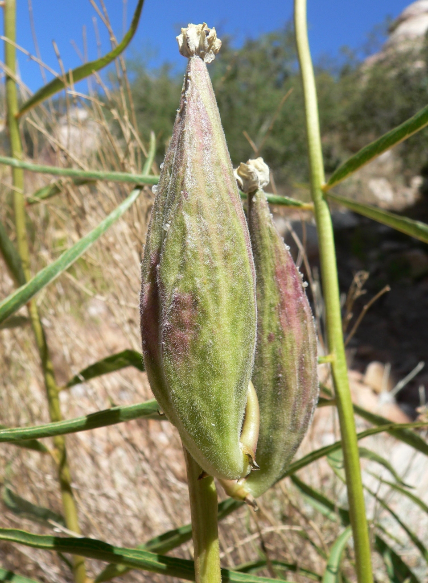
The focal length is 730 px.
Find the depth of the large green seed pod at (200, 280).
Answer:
~114 mm
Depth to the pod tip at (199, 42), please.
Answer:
~121 mm
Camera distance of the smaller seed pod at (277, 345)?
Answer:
~136 mm
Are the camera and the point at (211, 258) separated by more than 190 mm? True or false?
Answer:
false
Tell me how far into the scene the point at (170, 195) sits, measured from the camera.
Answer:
~118 mm
